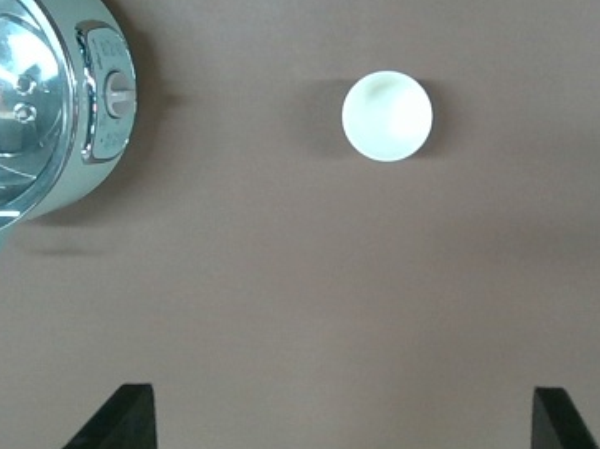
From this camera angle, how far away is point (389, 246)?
2.135 ft

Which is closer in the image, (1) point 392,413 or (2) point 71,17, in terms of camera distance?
(2) point 71,17

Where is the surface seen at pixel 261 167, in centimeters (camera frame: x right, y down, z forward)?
(-3.6, -5.8, 65.0)

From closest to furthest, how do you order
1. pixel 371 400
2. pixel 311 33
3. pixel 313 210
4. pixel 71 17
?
pixel 71 17 < pixel 311 33 < pixel 313 210 < pixel 371 400

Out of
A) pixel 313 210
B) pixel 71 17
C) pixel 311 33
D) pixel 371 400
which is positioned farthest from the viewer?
pixel 371 400

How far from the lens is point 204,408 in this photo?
2.391 feet

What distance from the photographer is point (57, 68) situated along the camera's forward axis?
1.912ft

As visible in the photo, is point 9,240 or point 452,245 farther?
point 9,240

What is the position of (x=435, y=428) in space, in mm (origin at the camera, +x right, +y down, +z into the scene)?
(148, 220, 694)

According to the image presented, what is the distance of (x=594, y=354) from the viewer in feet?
2.120

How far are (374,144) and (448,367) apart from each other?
27.2 centimetres

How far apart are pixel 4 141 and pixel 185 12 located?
20.5 cm

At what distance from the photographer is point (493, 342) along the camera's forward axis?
0.660 metres

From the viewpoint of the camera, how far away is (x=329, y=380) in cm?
69.8

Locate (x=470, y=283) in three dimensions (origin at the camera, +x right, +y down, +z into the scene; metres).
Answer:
(0.175, 0.060, 0.647)

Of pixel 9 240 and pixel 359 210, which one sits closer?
pixel 359 210

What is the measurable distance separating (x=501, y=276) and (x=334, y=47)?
11.23 inches

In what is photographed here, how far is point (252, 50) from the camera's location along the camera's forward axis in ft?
2.041

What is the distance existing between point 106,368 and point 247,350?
156mm

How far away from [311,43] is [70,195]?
261 millimetres

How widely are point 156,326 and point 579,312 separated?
1.458 feet

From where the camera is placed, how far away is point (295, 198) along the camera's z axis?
65.3 centimetres

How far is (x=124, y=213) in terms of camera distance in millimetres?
685
